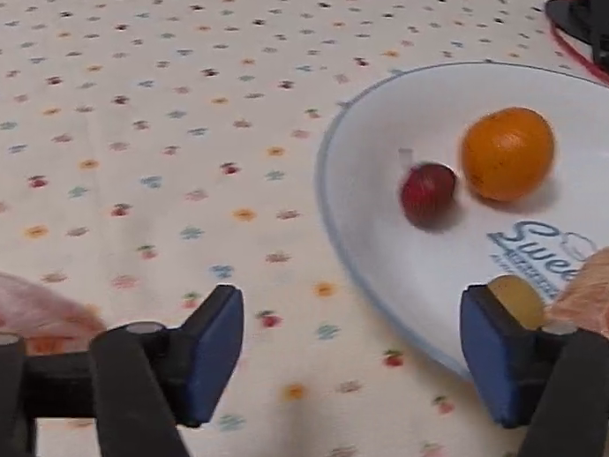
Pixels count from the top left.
**Question:** How broad is the red fruit at (430,193) (inches)?
**Answer:** 0.9 inches

**Question:** Which object lies further away from the lens, the table at (7,102) or the red fruit at (430,193)?
a: the red fruit
b: the table
**Answer:** b

